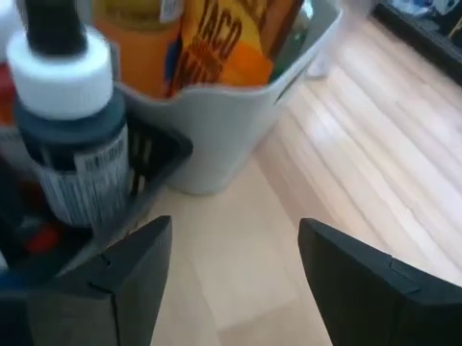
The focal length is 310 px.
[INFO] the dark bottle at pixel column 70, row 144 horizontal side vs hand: left
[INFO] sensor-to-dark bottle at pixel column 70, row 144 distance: 0.09 m
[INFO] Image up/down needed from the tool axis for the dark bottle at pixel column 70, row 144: up
